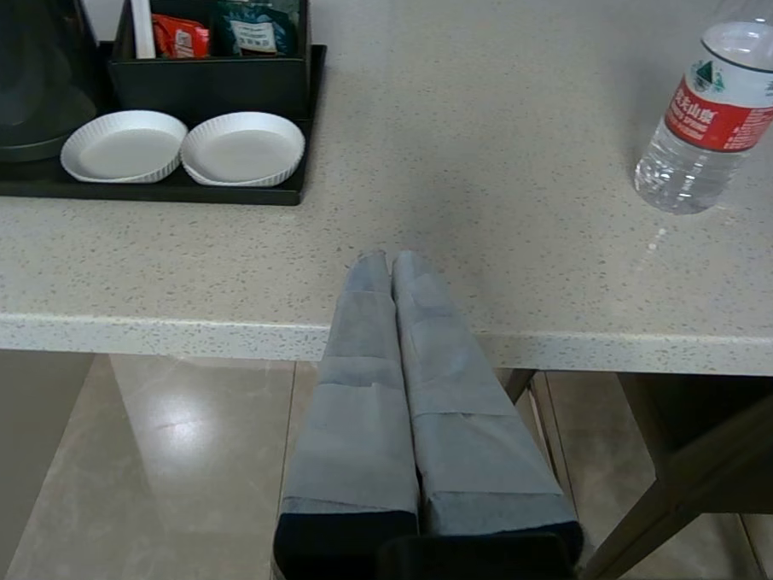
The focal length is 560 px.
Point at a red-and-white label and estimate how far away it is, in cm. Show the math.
Location: (729, 98)
Opposite edges: (687, 71), (771, 121)
Span in pixels = √((771 - 687)² + (121 - 71)²) = 98 px
True span ≈ 6.2 cm
Distance from the camera = focal length · true span / span in pixels = 560 · 6.2 / 98 = 35.4 cm
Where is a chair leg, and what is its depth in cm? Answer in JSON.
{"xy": [653, 521], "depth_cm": 62.4}
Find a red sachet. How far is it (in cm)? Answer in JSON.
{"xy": [183, 34], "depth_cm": 48.2}
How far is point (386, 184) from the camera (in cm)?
45.3
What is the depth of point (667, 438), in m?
0.60
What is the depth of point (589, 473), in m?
1.14
